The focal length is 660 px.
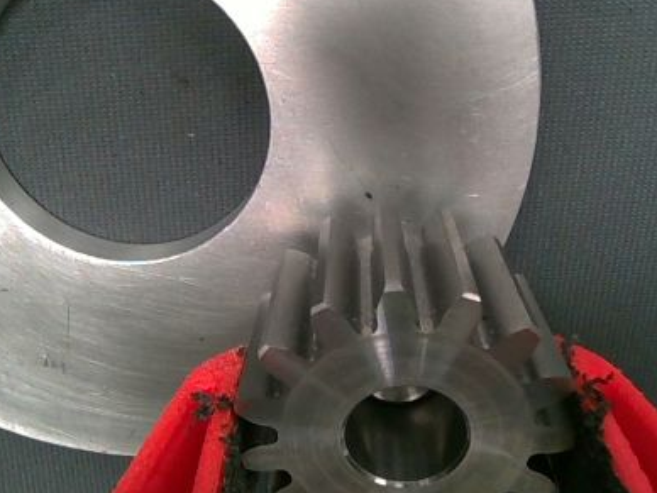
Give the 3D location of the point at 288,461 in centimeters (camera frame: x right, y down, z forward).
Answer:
(-0.5, 2.6, 8.2)

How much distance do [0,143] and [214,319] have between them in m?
0.047

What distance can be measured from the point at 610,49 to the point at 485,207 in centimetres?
3.2

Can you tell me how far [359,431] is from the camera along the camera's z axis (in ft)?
0.284

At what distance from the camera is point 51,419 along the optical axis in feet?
0.409

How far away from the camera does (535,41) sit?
0.318ft

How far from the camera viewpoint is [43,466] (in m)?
0.138

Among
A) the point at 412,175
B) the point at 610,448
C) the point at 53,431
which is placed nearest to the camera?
the point at 610,448

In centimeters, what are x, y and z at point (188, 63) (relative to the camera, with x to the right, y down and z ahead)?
(-2.2, -2.9, 10.3)

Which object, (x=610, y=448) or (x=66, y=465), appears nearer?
(x=610, y=448)

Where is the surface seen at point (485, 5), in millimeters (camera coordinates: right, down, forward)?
(23, -36, 94)

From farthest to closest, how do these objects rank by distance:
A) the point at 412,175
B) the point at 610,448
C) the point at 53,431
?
1. the point at 53,431
2. the point at 412,175
3. the point at 610,448

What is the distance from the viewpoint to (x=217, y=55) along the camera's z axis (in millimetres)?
103

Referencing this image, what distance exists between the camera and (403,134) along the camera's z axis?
102 mm

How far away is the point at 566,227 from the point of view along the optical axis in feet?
0.375

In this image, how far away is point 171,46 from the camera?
102 mm

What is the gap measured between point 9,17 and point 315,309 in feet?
0.228

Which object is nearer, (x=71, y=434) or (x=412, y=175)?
(x=412, y=175)

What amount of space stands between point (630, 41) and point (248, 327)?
7.9 cm

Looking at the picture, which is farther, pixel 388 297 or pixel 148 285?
pixel 148 285

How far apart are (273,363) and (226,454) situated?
0.037ft

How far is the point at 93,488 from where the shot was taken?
0.458 feet
